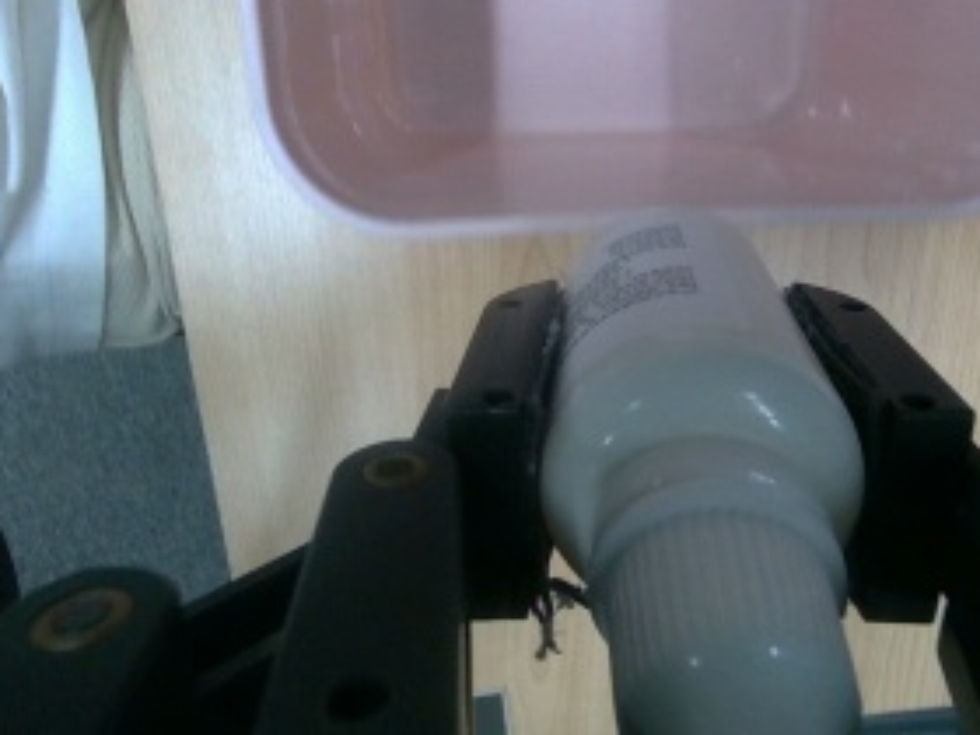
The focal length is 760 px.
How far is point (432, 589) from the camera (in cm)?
5.7
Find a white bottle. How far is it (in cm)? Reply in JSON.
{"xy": [691, 421], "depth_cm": 7.1}
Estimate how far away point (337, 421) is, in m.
0.290
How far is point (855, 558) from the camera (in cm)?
7.8
